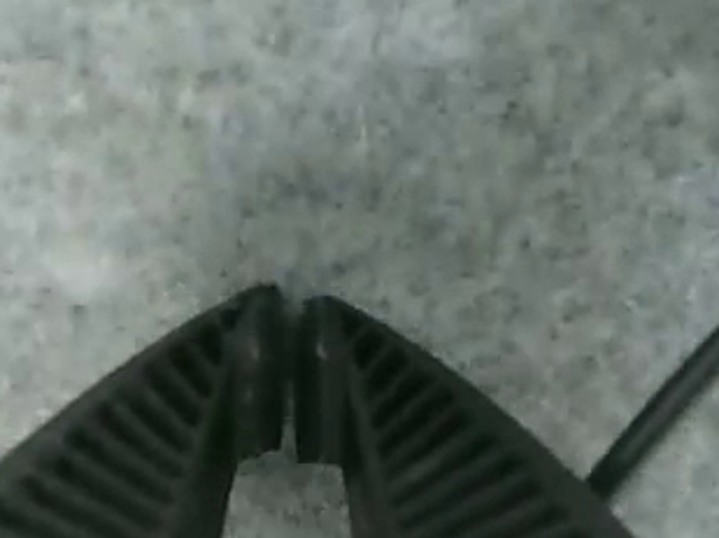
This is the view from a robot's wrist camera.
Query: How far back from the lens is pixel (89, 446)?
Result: 4.0 in
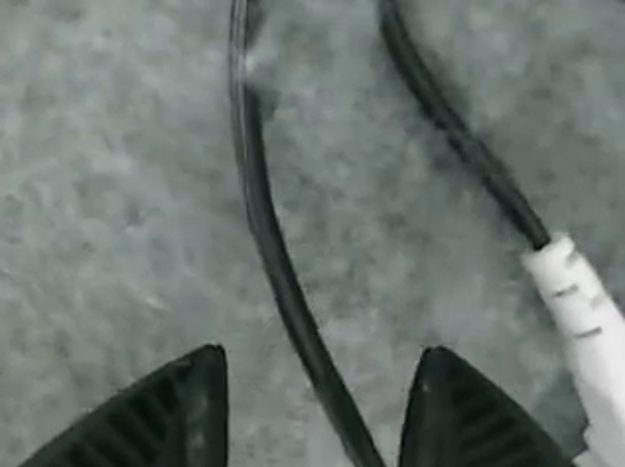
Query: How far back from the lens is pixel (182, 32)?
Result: 5.2 in
